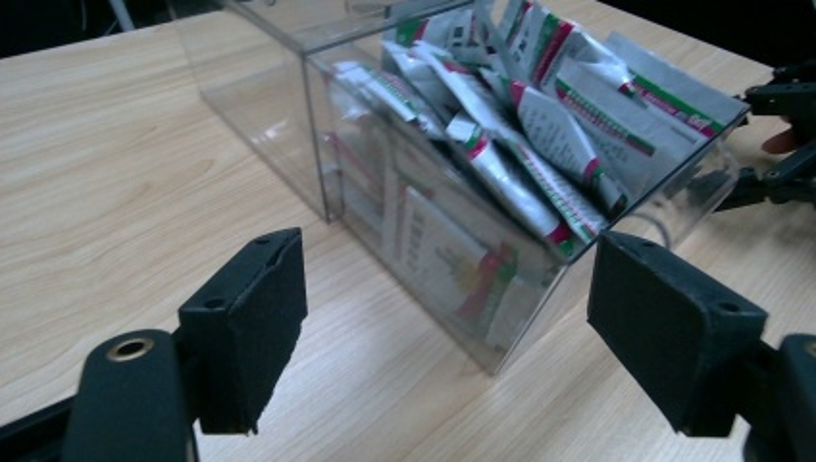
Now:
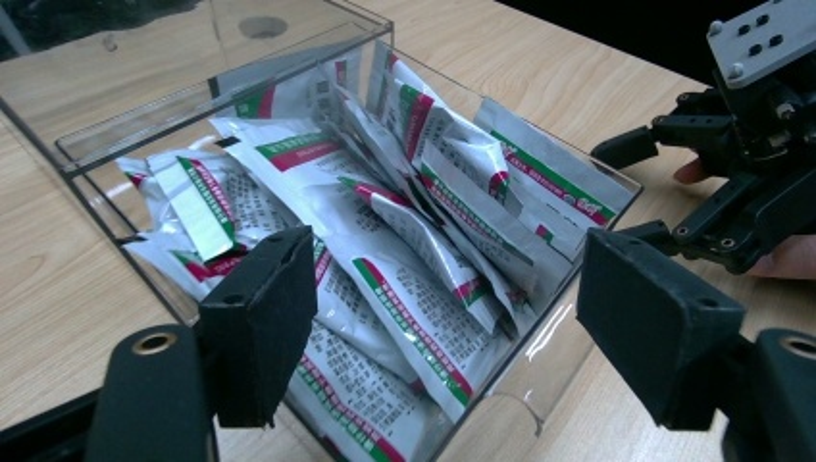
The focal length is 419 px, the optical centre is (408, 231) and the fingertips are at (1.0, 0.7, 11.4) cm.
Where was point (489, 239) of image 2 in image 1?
[613, 137]
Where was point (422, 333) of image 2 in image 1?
[560, 195]
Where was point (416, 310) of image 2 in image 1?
[554, 182]
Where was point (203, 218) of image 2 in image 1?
[389, 99]
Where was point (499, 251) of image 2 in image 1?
[619, 150]
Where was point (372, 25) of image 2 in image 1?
out of view
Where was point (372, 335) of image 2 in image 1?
[523, 191]
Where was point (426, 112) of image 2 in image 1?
[564, 37]
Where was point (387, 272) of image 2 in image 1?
[530, 154]
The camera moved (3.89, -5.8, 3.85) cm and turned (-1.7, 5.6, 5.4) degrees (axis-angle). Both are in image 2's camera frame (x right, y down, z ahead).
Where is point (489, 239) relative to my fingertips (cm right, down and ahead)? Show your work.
Match in image 1: (613, 137)
Lens distortion: small
Without the rotation = (613, 137) rotated by (1.7, -5.6, -5.4) degrees = (556, 112)
Disparity in y = 112 − 239 = -127 px
Pixels from centre = 112 − 231 = -119 px
Depth = (focal length × move down − pixels from centre × move ahead) / disparity = (419 × (-5.8) − (-119) × 3.85) / (-127) = (-2430.2 − (-458.15)) / (-127) = -1972.05 / (-127) = 15.5 cm
Right of the camera = (x − centre x) × depth / focal length = (489 − 408) × 15.5 / 419 = 3.0 cm
Down from the camera = (y − centre y) × depth / focal length = (239 − 231) × 15.5 / 419 = 0.3 cm
Offset = (right, down, depth) − fingertips = (3.0, 0.3, 15.5) − (1.0, 0.7, 11.4) = (2.0, -0.4, 4.1) cm
Would closing now pinch that exact spot? no
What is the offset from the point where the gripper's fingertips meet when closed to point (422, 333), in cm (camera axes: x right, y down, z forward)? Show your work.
Match in image 1: (560, 195)
Lens distortion: small
Without the rotation = (560, 195) rotated by (1.7, -5.6, -5.4) degrees = (511, 172)
Disparity in y = 172 − 333 = -161 px
Pixels from centre = 172 − 231 = -59 px
Depth = (focal length × move down − pixels from centre × move ahead) / disparity = (419 × (-5.8) − (-59) × 3.85) / (-161) = (-2430.2 − (-227.15)) / (-161) = -2203.05 / (-161) = 13.7 cm
Right of the camera = (x − centre x) × depth / focal length = (422 − 408) × 13.7 / 419 = 0.5 cm
Down from the camera = (y − centre y) × depth / focal length = (333 − 231) × 13.7 / 419 = 3.3 cm
Offset = (right, down, depth) − fingertips = (0.5, 3.3, 13.7) − (1.0, 0.7, 11.4) = (-0.5, 2.6, 2.3) cm
Would closing now pinch that exact spot? no
